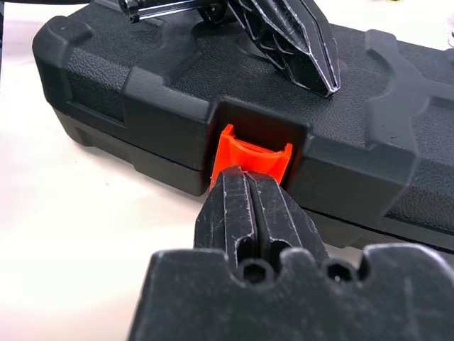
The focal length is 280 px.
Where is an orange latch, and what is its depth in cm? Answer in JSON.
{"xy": [251, 153], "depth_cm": 9.7}
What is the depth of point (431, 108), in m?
0.12
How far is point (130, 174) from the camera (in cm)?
15.5
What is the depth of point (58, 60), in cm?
12.0
